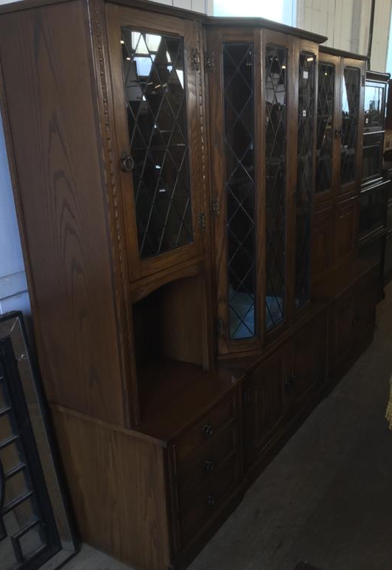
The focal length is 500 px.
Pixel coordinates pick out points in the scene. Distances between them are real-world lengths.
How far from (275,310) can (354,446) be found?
0.79 m

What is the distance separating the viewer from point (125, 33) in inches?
51.7

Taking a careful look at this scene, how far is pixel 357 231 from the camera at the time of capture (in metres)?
3.43

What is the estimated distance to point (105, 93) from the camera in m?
1.28

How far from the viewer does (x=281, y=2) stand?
2984mm

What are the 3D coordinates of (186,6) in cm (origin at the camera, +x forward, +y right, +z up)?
(214, -4, 118)

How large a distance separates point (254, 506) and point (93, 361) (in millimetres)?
979

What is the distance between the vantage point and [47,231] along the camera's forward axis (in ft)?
4.94

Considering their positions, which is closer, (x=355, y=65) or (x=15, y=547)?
(x=15, y=547)

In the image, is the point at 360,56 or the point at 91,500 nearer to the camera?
the point at 91,500

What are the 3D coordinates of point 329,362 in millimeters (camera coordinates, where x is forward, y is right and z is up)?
(2796, 742, -431)

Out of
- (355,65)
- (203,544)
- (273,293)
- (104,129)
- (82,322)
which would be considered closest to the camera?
(104,129)

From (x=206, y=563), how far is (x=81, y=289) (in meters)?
1.08

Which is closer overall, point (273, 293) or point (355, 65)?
point (273, 293)

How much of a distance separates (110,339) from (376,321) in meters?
2.85

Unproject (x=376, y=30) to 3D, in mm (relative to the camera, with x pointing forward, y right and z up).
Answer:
(4282, 1536, 2162)

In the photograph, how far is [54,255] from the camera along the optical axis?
1.52 metres

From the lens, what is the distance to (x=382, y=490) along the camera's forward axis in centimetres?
211

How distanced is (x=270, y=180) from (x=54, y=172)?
925mm

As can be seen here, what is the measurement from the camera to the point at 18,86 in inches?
55.4

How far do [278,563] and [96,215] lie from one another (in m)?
1.36

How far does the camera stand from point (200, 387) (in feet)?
6.04

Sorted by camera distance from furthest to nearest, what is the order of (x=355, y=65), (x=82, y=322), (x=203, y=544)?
(x=355, y=65), (x=203, y=544), (x=82, y=322)
